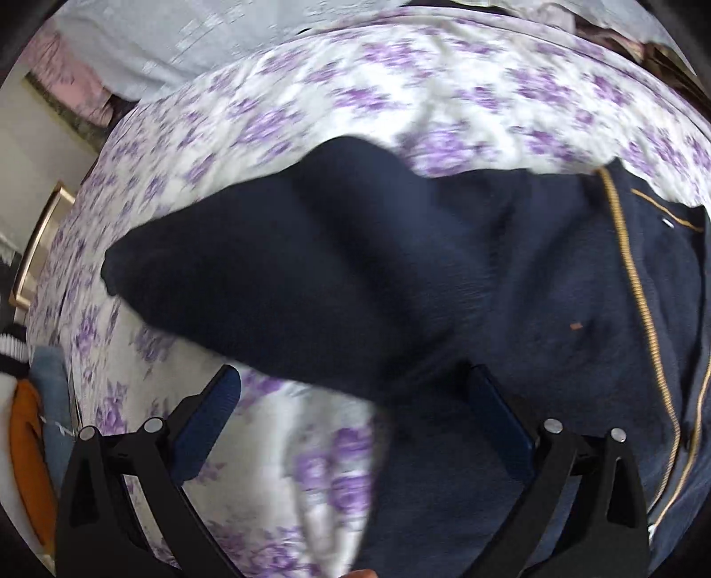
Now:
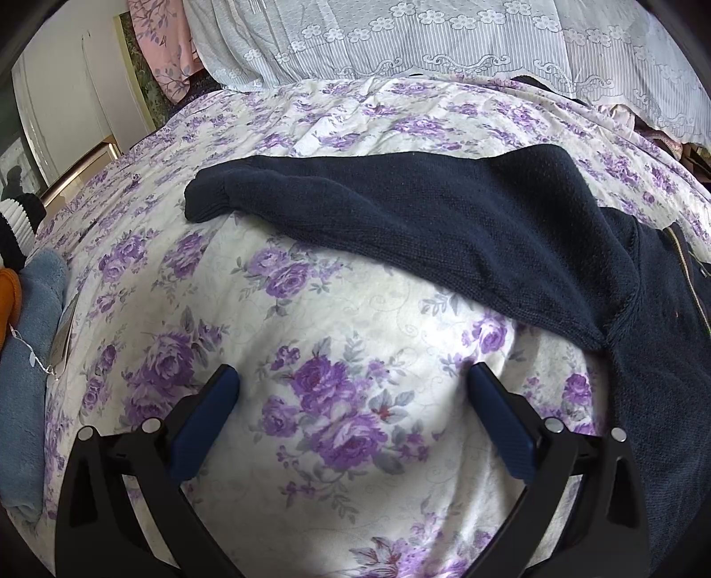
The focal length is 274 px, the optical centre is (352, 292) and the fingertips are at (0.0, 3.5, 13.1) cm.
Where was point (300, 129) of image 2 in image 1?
[175, 162]
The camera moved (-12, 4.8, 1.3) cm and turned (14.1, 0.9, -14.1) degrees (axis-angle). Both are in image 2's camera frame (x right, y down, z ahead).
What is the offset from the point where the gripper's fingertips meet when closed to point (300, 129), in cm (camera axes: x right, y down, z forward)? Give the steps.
Same point in image 1: (175, 162)
Lens distortion: too large to triangulate
Depth ≈ 26.5 cm
Right of the camera ≈ -5.8 cm
Down from the camera ≈ -18.3 cm
Offset = (right, down, depth) - fingertips = (-5.8, -18.3, 26.5) - (0.0, 3.5, 13.1) = (-5.8, -21.8, 13.4) cm
If I closed now, would that point be between the fingertips? no
